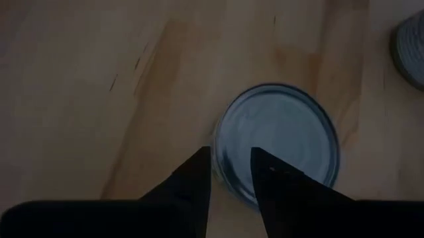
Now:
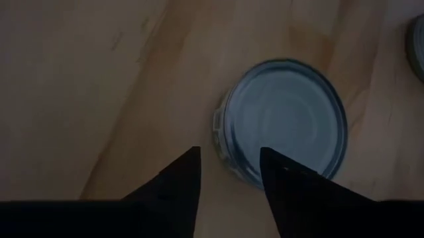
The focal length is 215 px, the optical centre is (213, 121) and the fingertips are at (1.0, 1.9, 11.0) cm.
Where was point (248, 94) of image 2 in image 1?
[239, 118]
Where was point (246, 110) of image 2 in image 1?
[238, 132]
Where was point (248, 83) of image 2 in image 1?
[238, 108]
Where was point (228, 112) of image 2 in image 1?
[219, 137]
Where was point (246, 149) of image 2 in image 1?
[238, 170]
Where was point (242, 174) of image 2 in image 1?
[236, 196]
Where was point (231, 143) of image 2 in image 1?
[224, 167]
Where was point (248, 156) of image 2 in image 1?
[240, 177]
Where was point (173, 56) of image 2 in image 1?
[165, 89]
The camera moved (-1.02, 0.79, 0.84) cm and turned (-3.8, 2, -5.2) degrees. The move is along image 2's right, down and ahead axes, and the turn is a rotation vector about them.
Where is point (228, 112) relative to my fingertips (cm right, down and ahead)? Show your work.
Same point in image 1: (219, 137)
Lens distortion: small
Without the rotation = (219, 137) rotated by (3.8, -2, 5.2) degrees = (211, 123)
Parallax in x = 211 - 228 = -17 px
Pixels from centre = 211 - 213 = -2 px
Depth = (focal length * move right - pixels from centre * move ahead) / parallax = (215 * (-1.02) - (-2) * 0.84) / (-17) = (-219.3 - (-1.68)) / (-17) = -217.62 / (-17) = 12.8 cm
Right of the camera = (x - centre x) * depth / focal length = (228 - 213) * 12.8 / 215 = 0.9 cm
Down from the camera = (y - centre y) * depth / focal length = (112 - 121) * 12.8 / 215 = -0.5 cm
Offset = (right, down, depth) - fingertips = (0.9, -0.5, 12.8) - (1.0, 1.9, 11.0) = (-0.1, -2.4, 1.8) cm
Would the fingertips close on that exact spot? no
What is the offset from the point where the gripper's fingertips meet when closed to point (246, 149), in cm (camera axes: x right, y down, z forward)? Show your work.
Same point in image 1: (238, 170)
Lens distortion: small
Without the rotation = (238, 170) rotated by (3.8, -2, 5.2) degrees = (226, 157)
Parallax in x = 226 - 246 = -20 px
Pixels from centre = 226 - 213 = 13 px
Depth = (focal length * move right - pixels from centre * move ahead) / parallax = (215 * (-1.02) - 13 * 0.84) / (-20) = (-219.3 - 10.92) / (-20) = -230.22 / (-20) = 11.5 cm
Right of the camera = (x - centre x) * depth / focal length = (246 - 213) * 11.5 / 215 = 1.8 cm
Down from the camera = (y - centre y) * depth / focal length = (149 - 121) * 11.5 / 215 = 1.5 cm
Offset = (right, down, depth) - fingertips = (1.8, 1.5, 11.5) - (1.0, 1.9, 11.0) = (0.8, -0.4, 0.5) cm
Would the fingertips close on that exact spot? maybe
